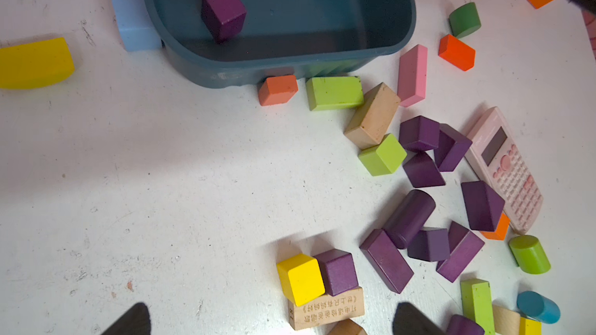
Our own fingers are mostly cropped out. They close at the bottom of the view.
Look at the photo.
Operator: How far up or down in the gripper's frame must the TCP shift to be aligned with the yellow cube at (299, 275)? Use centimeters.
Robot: Down 8.5 cm
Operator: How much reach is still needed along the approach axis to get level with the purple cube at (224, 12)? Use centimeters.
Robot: 19.6 cm
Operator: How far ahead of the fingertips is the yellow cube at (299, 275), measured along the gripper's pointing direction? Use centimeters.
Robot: 9.8 cm
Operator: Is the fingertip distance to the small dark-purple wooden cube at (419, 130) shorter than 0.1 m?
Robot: Nope
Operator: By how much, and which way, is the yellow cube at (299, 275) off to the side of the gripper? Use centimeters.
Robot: Right 2.4 cm
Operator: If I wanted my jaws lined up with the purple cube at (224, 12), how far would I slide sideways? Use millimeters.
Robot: Left 40 mm
